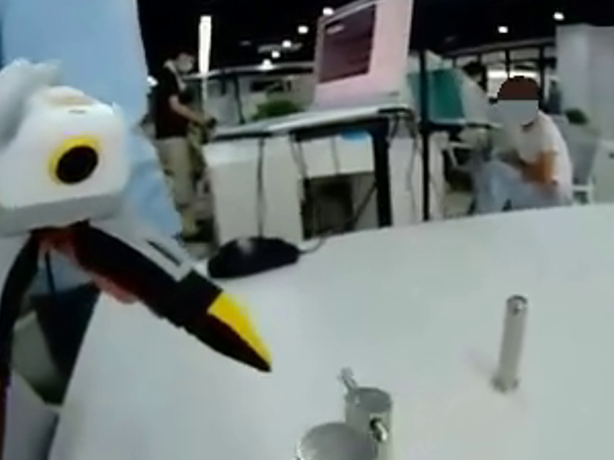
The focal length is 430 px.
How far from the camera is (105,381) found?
0.976ft

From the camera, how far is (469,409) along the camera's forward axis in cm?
23.0

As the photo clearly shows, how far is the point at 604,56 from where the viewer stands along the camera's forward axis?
421.6 cm

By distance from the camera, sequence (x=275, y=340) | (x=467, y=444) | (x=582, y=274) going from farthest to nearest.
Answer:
(x=582, y=274) > (x=275, y=340) > (x=467, y=444)

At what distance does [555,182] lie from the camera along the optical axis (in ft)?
6.53

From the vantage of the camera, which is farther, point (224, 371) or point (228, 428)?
point (224, 371)

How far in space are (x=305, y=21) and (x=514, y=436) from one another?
5.71m

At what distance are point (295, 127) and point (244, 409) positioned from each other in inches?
18.69

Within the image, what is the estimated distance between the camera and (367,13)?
0.79m

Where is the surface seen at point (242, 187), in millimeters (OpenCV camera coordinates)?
(-302, -208, 2032)

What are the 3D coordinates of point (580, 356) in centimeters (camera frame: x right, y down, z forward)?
(20.4, 8.6, 26.7)

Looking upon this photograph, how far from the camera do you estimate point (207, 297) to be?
0.23 metres

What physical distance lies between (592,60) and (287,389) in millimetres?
5925

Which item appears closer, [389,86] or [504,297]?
[504,297]

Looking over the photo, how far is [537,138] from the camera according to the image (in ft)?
6.81

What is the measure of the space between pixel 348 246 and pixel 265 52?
5236 millimetres

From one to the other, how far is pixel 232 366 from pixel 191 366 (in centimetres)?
3.4

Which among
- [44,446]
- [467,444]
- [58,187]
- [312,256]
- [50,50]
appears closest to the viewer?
[58,187]

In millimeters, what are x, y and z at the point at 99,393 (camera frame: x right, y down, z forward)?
(-158, 115, 281)

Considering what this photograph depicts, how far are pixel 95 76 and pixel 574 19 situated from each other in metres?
5.96

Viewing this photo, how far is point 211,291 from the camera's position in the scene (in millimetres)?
228

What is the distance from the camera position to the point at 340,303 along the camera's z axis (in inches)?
15.48
